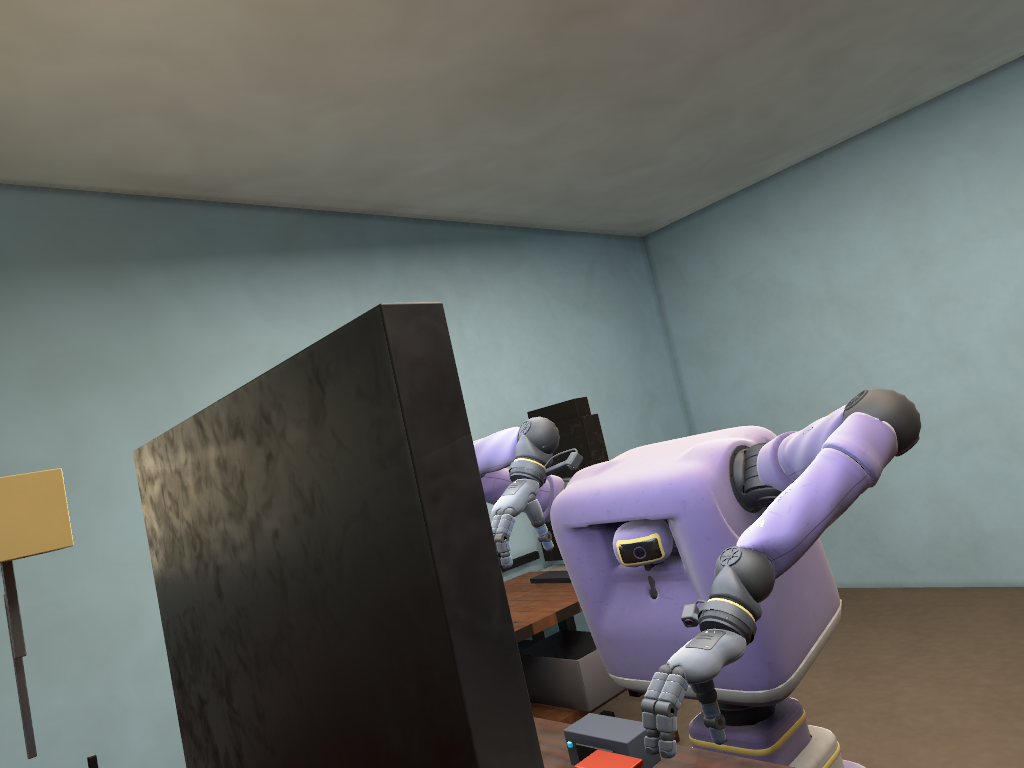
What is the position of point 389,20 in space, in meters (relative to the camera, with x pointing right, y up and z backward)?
(-0.367, 1.090, -2.059)

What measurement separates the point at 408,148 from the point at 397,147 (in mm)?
52

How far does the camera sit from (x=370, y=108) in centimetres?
251.6

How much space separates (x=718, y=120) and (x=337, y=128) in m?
1.831

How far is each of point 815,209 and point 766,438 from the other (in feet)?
10.911

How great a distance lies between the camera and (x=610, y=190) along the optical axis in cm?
394.4

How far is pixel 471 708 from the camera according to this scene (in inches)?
16.08

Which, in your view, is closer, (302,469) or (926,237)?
(302,469)

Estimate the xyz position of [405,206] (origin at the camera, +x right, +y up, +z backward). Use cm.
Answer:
(-54.3, 90.4, -349.9)

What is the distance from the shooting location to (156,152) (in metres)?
2.485

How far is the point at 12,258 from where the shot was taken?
242.9 cm

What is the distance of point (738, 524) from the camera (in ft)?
3.949

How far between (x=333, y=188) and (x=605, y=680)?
2.350 meters

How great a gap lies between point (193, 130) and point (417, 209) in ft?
4.360

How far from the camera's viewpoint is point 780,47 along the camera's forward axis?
2.750 metres

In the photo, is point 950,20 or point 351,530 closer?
point 351,530

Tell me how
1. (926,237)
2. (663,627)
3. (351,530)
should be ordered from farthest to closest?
(926,237) → (663,627) → (351,530)

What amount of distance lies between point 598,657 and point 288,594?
2141mm

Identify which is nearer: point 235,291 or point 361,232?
point 235,291

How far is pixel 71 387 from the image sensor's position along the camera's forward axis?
2.459 m

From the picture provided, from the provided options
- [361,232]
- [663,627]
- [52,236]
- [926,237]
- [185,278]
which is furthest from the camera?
[926,237]

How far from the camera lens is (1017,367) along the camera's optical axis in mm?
3501

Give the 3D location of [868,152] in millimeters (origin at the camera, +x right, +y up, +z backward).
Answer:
(2029, 1318, -3910)
